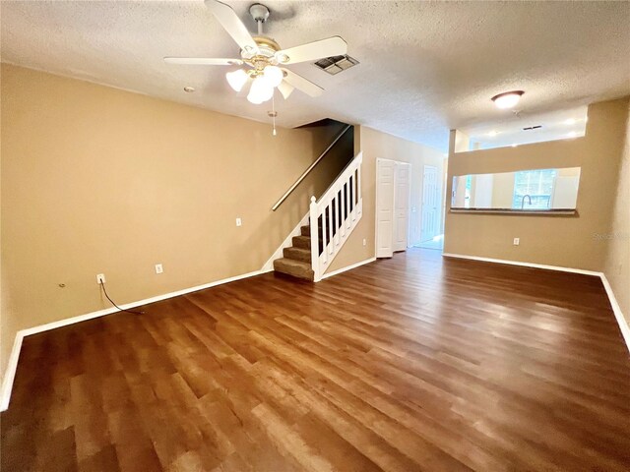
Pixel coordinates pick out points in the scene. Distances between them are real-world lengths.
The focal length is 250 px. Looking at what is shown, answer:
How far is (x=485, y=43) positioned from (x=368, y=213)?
2.97m

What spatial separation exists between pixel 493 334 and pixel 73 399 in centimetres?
327

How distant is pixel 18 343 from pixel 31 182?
1.49 meters

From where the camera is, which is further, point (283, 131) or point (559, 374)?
point (283, 131)

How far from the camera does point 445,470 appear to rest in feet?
3.80

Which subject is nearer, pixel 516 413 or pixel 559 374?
pixel 516 413

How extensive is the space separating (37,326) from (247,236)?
2465 millimetres

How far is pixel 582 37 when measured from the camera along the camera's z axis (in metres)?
1.93

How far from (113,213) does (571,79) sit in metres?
5.21

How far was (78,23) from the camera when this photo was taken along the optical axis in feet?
5.62

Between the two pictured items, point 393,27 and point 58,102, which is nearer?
point 393,27

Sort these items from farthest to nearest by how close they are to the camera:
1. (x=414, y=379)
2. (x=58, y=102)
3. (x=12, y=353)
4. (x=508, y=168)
(x=508, y=168) → (x=58, y=102) → (x=12, y=353) → (x=414, y=379)

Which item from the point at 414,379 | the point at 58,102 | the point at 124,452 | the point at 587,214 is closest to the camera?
the point at 124,452

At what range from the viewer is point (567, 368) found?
1.81 metres

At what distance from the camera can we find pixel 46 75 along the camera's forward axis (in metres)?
2.37

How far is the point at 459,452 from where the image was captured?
4.05 ft

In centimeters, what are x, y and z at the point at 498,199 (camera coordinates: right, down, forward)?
(470, -95, 638)

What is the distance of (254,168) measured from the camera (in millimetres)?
4027

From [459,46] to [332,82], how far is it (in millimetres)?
1169

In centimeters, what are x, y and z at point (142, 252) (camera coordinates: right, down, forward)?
(-212, 20, 306)

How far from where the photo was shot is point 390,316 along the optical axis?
8.66 feet

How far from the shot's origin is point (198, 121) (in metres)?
3.36

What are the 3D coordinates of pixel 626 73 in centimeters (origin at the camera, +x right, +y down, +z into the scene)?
(318, -166, 254)
